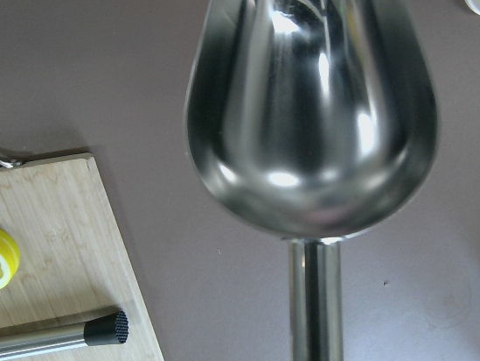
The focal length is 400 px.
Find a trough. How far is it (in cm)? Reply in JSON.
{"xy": [310, 104], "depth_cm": 13.1}
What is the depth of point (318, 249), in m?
0.114
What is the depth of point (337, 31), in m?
0.154
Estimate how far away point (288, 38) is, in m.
0.146
